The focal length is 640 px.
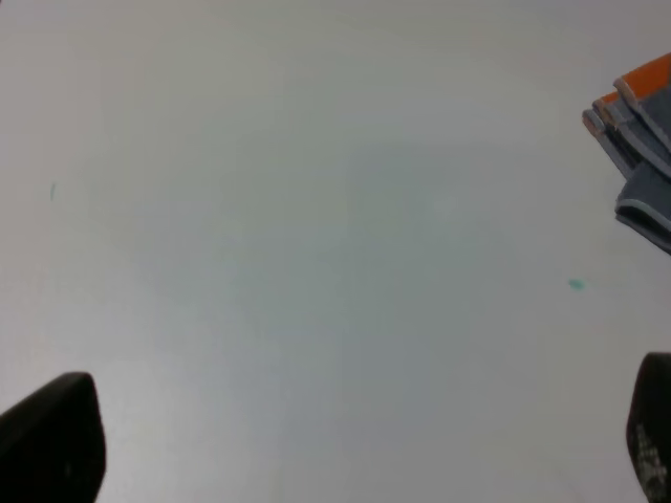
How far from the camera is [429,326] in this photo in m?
0.372

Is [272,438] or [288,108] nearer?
[272,438]

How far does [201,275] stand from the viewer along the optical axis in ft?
1.255

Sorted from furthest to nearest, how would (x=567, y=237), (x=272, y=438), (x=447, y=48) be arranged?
(x=447, y=48) > (x=567, y=237) > (x=272, y=438)

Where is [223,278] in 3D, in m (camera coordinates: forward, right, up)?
(0.382, -0.066, -0.017)

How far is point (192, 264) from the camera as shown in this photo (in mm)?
386

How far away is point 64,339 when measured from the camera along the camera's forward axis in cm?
35.8

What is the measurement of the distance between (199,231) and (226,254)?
2.4 cm

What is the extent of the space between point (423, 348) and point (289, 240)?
10.5 centimetres

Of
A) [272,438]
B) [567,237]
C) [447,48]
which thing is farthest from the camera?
[447,48]

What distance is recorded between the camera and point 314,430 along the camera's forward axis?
13.36 inches

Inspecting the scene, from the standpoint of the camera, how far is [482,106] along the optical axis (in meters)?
0.460

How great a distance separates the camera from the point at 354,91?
46.2 centimetres

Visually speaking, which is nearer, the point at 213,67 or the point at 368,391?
the point at 368,391

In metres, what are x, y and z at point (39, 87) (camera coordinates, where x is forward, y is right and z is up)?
(0.451, -0.206, 0.113)

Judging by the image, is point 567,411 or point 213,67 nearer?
point 567,411

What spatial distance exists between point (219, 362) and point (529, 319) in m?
0.182

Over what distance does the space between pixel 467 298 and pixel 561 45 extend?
0.237 m

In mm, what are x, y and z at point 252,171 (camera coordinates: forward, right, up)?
(422, -55, 52)

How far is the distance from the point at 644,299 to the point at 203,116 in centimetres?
30.8

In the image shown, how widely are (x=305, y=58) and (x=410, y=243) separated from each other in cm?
17.3

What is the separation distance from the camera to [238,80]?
0.463 meters

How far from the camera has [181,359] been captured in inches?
14.00
